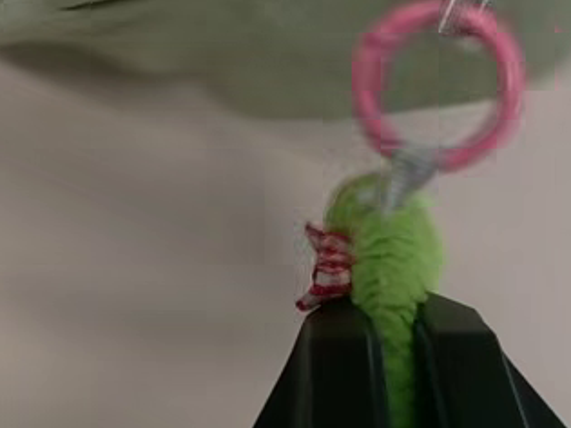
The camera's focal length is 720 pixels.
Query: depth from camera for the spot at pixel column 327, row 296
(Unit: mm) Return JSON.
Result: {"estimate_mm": 91}
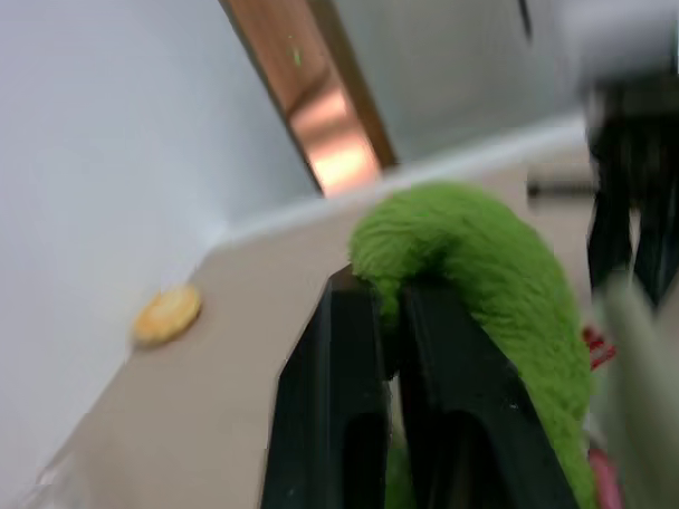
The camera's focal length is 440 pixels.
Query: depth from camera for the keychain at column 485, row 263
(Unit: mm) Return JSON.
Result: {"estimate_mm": 82}
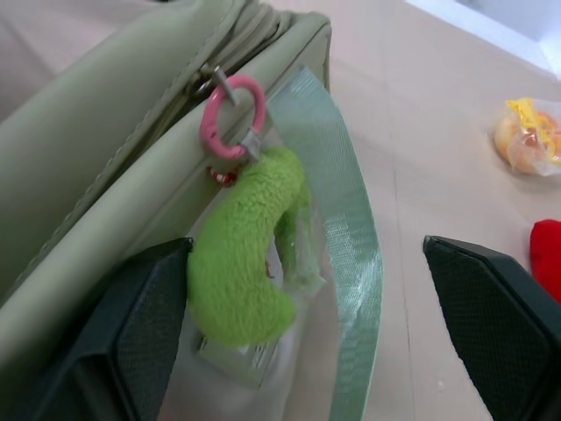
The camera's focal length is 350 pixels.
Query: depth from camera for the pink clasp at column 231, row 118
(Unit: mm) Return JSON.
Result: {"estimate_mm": 91}
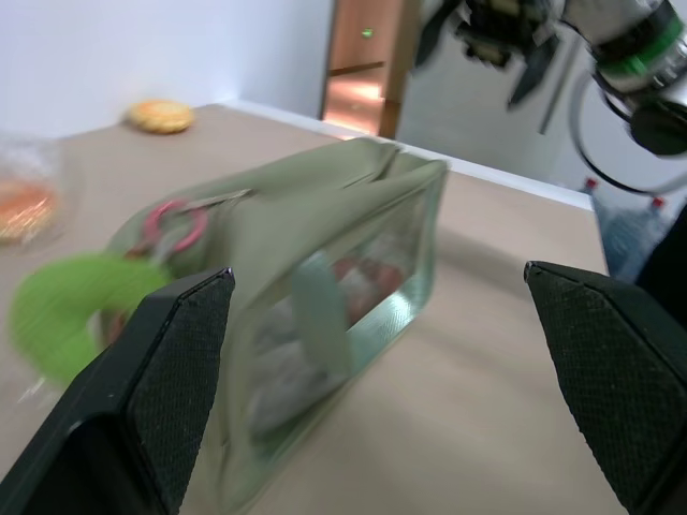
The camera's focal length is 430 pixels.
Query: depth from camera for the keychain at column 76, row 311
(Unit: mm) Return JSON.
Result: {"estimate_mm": 155}
